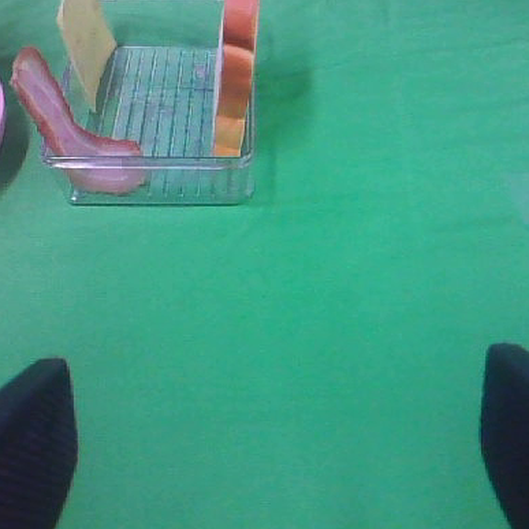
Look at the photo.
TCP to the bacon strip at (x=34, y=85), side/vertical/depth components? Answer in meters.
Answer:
Left 0.137 m, then up 0.000 m, then forward 0.322 m
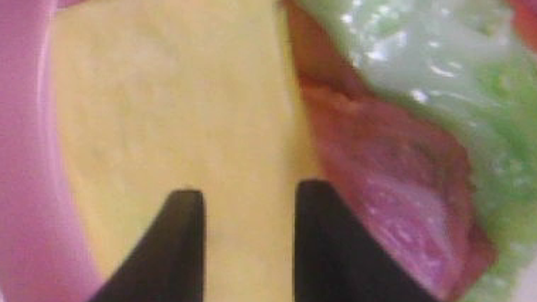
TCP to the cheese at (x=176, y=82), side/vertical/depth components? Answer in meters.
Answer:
Left 0.013 m, then up 0.010 m, then forward 0.044 m
